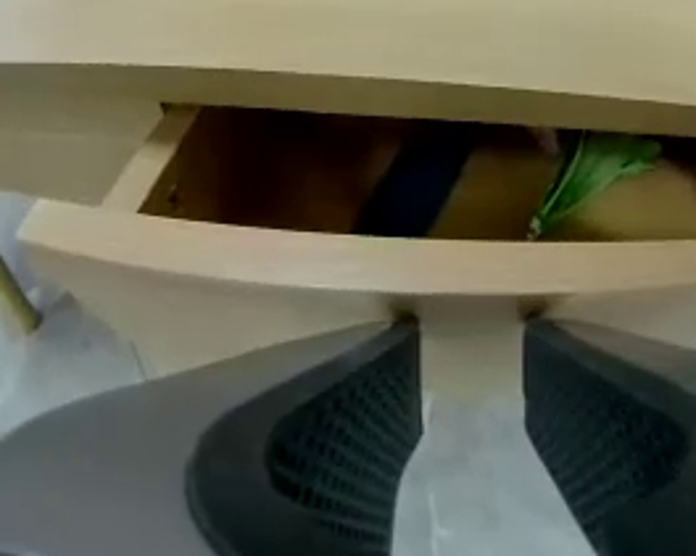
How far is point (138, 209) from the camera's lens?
136 millimetres

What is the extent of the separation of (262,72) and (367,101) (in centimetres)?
3.5

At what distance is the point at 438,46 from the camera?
120 mm

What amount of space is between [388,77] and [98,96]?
0.108 metres

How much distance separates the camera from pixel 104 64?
124 millimetres

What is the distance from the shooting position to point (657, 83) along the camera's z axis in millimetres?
104

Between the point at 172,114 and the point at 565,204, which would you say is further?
the point at 565,204

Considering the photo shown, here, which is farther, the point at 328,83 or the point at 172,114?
the point at 172,114

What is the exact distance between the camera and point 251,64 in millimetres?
118

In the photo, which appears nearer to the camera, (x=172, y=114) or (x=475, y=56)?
(x=475, y=56)

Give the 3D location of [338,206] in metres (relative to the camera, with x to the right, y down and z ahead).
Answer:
(-0.005, -0.036, 0.212)

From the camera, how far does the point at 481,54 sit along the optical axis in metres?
0.116

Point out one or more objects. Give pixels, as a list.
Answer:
- drawer (423,264)

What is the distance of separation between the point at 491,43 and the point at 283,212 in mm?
135

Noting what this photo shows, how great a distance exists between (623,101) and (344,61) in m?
0.097

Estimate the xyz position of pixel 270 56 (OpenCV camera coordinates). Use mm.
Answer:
(-29, -69, 119)

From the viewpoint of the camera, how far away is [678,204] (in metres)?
0.191

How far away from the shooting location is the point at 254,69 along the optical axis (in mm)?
116
